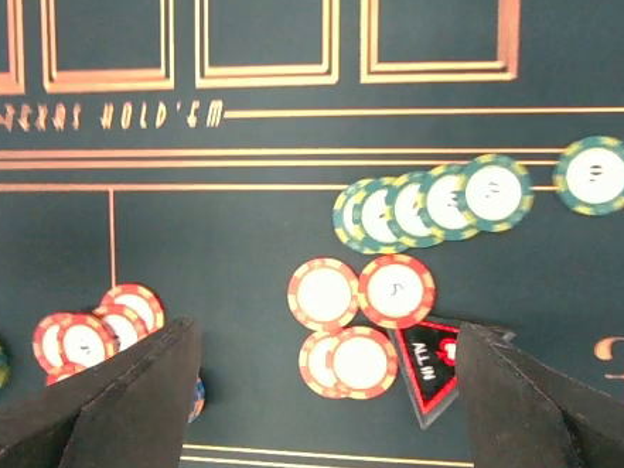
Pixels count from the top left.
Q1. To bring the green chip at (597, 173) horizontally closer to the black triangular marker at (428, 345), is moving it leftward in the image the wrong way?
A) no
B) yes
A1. A

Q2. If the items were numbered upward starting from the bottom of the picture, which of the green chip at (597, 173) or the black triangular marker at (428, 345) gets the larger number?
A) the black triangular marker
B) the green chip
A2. B

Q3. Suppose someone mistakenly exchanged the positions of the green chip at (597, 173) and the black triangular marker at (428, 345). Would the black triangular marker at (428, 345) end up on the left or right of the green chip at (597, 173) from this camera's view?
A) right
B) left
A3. A

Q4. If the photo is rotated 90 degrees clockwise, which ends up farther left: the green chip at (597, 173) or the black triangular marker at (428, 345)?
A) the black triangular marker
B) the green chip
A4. A

